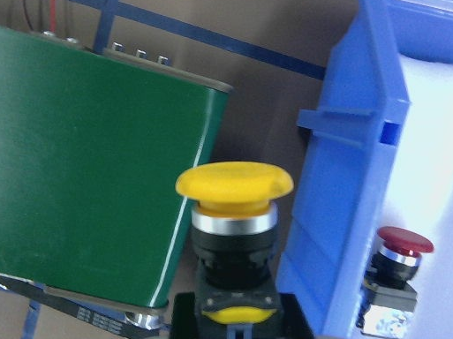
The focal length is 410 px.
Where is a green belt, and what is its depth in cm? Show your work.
Pixel: (53, 152)
Edges: (14, 276), (75, 47)
Span in the image = sqrt((75 - 14)**2 + (276 - 47)**2) = 237 px
Physical span ~ 14.9 cm
Depth = focal length * physical span / span in the image = 410 * 14.9 / 237 = 25.8 cm
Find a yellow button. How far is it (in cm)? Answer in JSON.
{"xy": [235, 184], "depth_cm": 13.8}
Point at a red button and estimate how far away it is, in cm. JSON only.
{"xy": [397, 254], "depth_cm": 29.0}
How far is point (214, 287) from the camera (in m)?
0.141
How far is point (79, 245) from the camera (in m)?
0.264
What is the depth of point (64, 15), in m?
0.304
